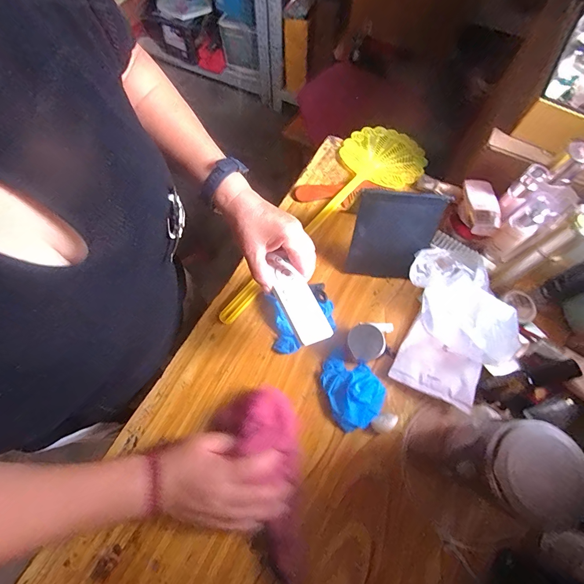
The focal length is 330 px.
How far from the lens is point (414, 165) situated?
579 mm

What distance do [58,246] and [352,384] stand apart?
0.35 m

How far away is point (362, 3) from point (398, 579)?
150.0cm

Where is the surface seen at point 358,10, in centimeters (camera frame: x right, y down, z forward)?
(22.7, -96.6, 113.9)

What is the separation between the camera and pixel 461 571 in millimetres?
376

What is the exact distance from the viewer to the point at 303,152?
168.6cm

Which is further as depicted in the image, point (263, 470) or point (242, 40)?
point (242, 40)

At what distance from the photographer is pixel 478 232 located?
0.47m

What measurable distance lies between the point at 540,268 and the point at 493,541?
0.35m

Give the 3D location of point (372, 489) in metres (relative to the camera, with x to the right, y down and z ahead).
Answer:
(0.099, 0.243, 0.409)

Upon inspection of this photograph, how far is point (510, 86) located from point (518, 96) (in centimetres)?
3.8

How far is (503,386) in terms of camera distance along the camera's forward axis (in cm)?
42.3

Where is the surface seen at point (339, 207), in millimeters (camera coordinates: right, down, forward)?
(80, -143, 559)

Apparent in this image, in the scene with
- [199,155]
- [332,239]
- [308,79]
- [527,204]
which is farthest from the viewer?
[308,79]

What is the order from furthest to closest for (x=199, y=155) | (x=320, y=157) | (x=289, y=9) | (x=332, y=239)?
(x=289, y=9) > (x=320, y=157) > (x=332, y=239) > (x=199, y=155)

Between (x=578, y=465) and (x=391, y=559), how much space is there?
0.23m

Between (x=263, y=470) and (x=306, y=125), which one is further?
(x=306, y=125)

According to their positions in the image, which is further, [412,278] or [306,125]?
[306,125]

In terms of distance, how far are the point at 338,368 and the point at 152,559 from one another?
307mm

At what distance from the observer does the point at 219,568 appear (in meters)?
0.38

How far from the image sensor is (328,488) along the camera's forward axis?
0.41m

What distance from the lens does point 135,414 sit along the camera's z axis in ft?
1.43

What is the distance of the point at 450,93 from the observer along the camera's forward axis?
3.985 ft
